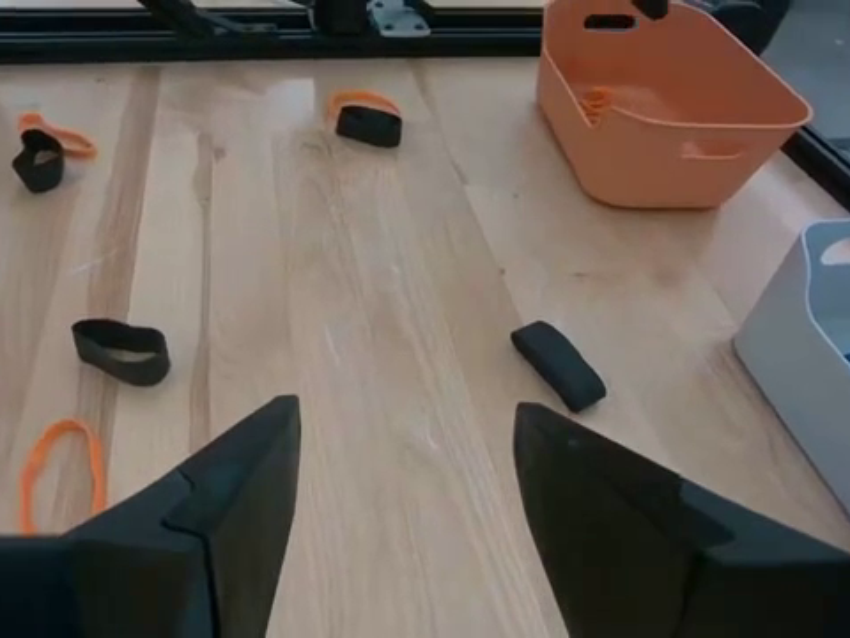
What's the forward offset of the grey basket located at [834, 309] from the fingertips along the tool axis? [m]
0.241m
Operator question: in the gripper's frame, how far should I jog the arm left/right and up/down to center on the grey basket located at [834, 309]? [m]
right 0.285m / down 0.062m
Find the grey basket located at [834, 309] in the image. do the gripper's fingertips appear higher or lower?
lower
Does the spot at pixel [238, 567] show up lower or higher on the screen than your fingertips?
lower
